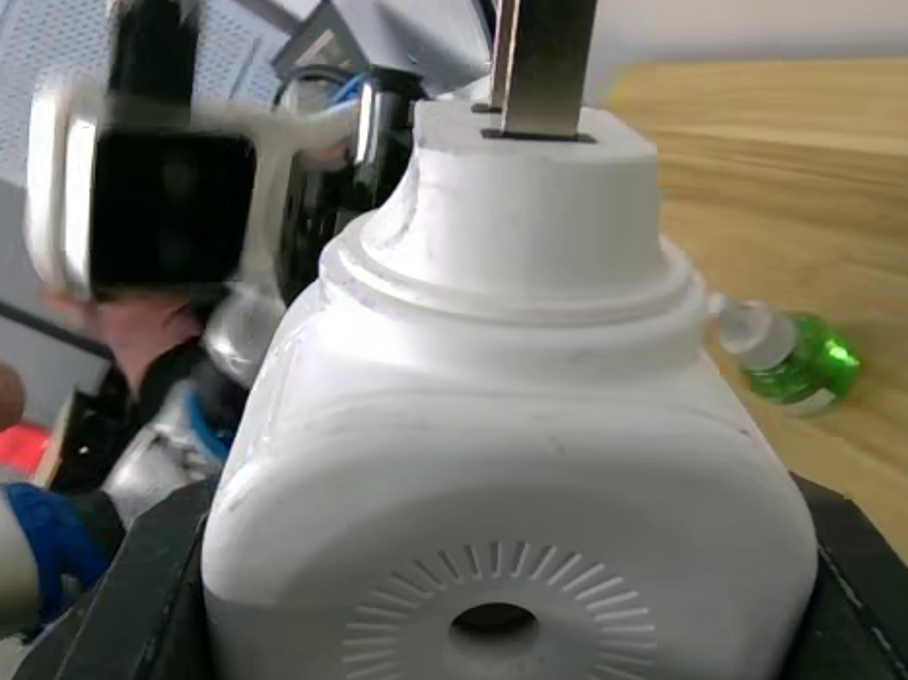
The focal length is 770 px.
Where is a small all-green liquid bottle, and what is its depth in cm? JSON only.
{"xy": [800, 362], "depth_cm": 34.1}
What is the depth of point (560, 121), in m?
0.067
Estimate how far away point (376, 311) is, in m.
0.069
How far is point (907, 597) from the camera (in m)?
0.065
